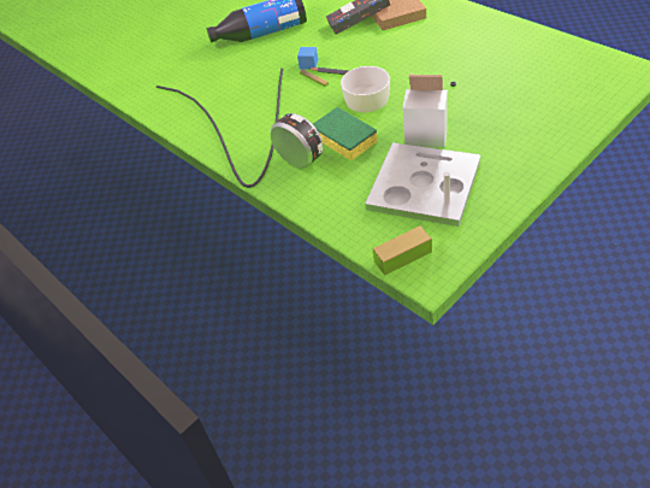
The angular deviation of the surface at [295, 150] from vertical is 0°.
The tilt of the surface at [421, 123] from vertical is 0°.
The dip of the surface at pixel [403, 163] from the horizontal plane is 0°.
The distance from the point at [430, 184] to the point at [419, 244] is 0.130 m.
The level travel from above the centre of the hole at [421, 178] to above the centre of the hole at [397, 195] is 0.049 m.
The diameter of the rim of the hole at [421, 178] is 0.036 m.
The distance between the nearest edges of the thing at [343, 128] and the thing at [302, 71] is 0.098 m.
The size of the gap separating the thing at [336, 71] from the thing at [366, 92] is 0.032 m.
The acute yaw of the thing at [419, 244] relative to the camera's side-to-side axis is 27°.
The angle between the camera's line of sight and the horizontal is 48°.
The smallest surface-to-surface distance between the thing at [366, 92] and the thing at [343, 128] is 0.028 m.
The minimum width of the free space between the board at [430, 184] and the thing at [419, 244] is 0.036 m.
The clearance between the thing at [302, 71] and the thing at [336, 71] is 0.008 m.
